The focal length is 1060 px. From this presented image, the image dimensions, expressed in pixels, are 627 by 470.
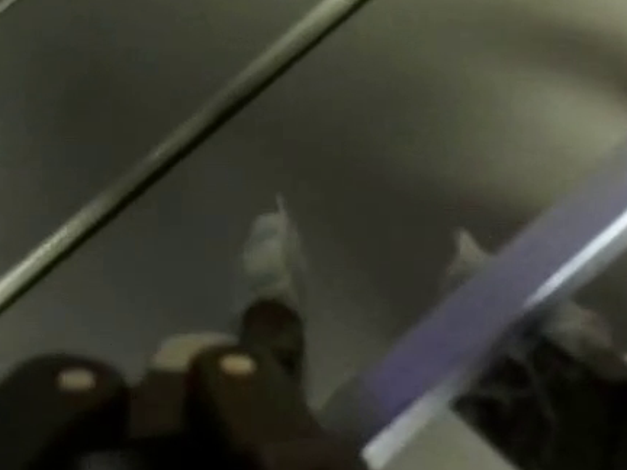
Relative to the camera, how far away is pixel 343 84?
0.741 ft

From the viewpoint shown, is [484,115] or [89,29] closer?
[484,115]

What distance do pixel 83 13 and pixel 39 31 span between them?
0.043ft

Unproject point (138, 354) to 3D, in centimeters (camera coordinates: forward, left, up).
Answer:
(20.5, 3.4, -2.3)

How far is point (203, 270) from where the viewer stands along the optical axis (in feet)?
0.69

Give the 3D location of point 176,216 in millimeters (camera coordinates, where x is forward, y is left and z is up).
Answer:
(221, 29, 4)

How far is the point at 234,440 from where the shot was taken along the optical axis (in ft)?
0.34

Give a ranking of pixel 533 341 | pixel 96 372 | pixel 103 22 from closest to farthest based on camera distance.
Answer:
pixel 96 372
pixel 533 341
pixel 103 22

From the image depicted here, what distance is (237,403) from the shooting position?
4.59 inches

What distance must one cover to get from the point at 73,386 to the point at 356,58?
0.13m

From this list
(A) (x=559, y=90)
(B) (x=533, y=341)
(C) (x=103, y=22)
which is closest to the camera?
(B) (x=533, y=341)

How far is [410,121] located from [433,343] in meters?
0.08

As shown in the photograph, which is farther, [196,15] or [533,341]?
[196,15]

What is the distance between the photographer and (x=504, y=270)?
0.15 metres

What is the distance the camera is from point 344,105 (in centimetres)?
22.2

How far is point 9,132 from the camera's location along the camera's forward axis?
0.821ft

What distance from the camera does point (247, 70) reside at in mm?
235

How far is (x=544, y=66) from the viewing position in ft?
0.69

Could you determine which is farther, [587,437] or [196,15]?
[196,15]

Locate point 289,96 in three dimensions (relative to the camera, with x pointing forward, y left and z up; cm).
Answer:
(22.9, 0.5, 3.0)

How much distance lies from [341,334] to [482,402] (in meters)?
0.03

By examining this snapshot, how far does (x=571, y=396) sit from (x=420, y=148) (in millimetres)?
78

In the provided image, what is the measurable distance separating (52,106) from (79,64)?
0.044 ft
